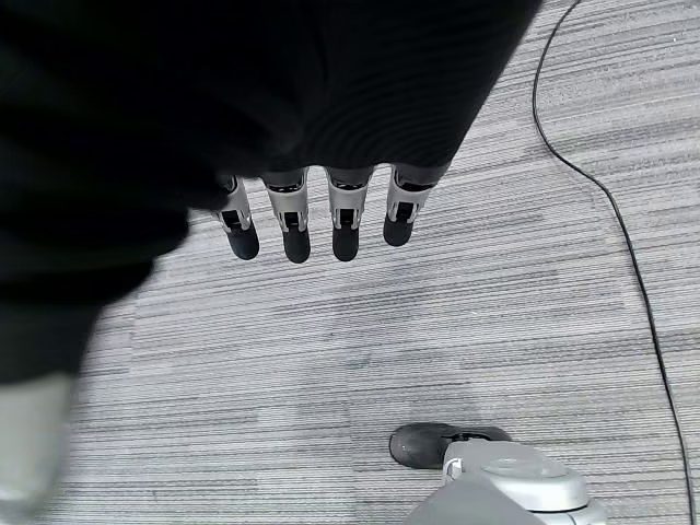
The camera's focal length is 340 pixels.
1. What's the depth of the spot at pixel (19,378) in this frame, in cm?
11.0 cm
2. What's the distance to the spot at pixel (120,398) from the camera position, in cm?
80.4 cm
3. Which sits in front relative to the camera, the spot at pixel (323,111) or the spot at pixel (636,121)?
the spot at pixel (323,111)
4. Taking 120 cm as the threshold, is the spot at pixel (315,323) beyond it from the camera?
no
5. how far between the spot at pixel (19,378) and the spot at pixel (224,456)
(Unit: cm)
68.2 cm
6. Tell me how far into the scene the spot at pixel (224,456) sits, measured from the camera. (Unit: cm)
69.7 cm
